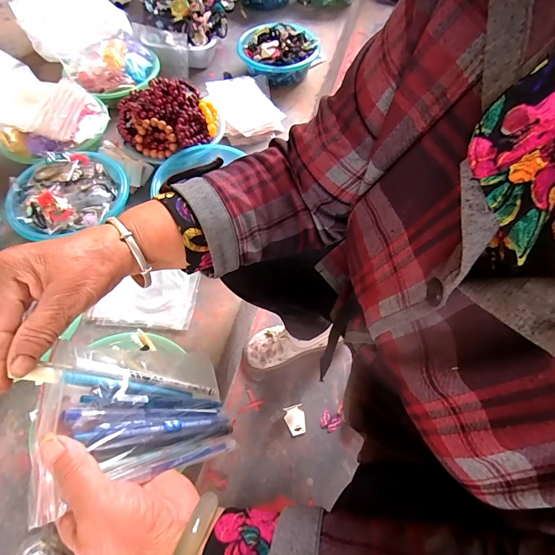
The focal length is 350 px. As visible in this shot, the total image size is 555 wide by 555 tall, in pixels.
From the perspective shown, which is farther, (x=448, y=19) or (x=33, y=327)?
(x=33, y=327)

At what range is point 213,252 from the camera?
0.32m

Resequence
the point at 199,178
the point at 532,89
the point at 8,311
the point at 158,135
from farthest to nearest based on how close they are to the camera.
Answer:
1. the point at 158,135
2. the point at 199,178
3. the point at 8,311
4. the point at 532,89

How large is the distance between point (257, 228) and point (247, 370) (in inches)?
20.56

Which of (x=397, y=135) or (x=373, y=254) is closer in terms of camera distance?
(x=397, y=135)

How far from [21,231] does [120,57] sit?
0.52 m

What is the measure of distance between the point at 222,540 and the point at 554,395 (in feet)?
0.68

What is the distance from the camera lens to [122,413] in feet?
0.88

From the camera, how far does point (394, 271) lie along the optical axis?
0.841ft

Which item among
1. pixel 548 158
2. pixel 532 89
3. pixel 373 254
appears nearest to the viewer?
pixel 532 89

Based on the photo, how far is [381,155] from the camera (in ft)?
0.84

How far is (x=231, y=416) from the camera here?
28.87 inches

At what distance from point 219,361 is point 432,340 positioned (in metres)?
0.45

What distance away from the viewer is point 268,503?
65.5cm

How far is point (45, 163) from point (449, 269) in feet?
2.63

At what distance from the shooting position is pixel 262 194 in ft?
1.08

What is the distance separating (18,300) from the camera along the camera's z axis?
22.3 cm

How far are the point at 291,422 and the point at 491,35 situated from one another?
0.71m

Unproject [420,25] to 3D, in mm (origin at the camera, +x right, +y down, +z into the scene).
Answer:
(83, -146, 202)

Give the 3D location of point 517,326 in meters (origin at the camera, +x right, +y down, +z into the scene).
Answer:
(0.112, 0.023, 0.162)

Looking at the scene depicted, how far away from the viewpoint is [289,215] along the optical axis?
34.4 cm

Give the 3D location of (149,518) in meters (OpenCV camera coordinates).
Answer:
(-0.078, 0.148, 0.213)

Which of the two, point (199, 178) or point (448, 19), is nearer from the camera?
point (448, 19)
